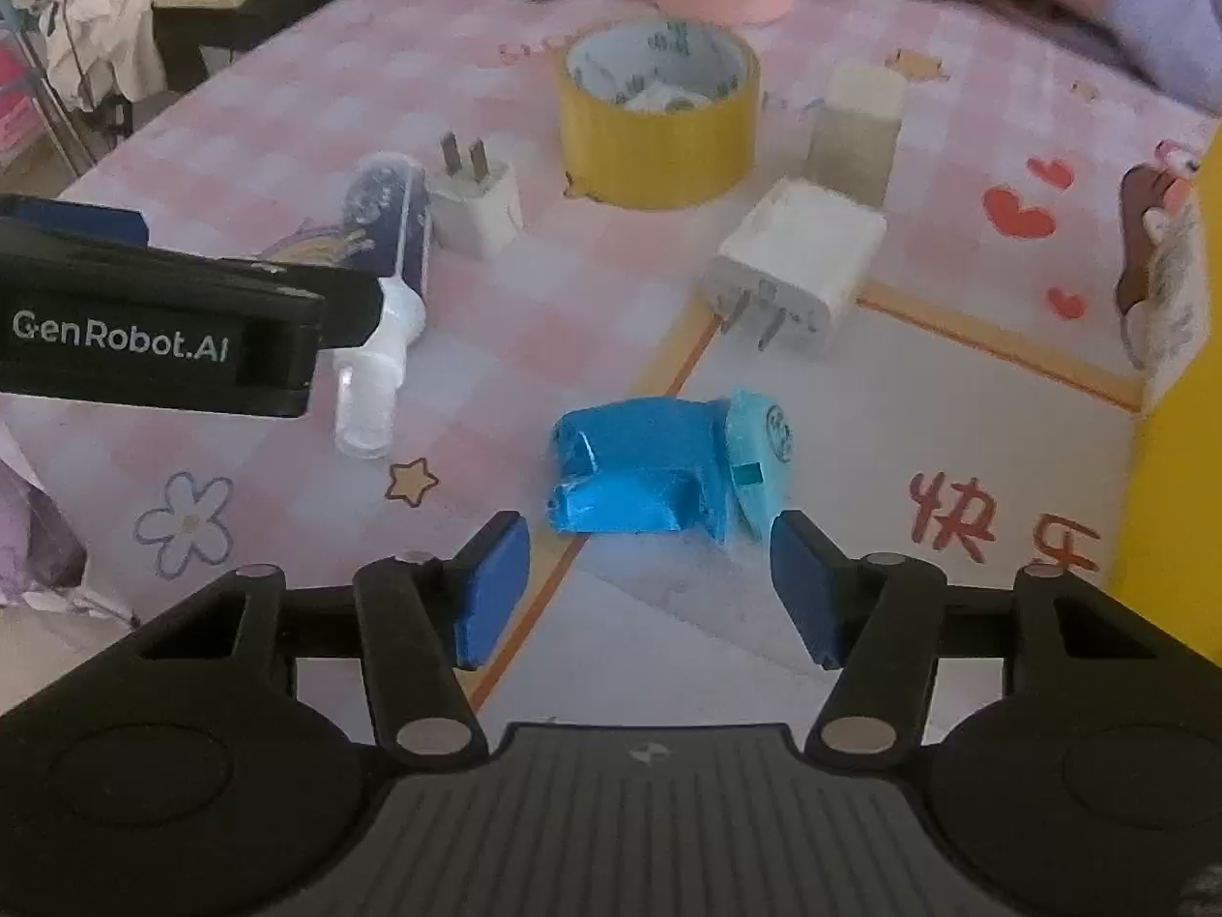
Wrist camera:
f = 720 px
If the white plug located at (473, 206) is pushed straight away from the yellow tape roll, which way does the white plug slide in the image, right or left?
Left
If the arm must stay on the far side of the yellow tape roll from the white plug, which side of the yellow tape roll should it be on, right or left?
Right
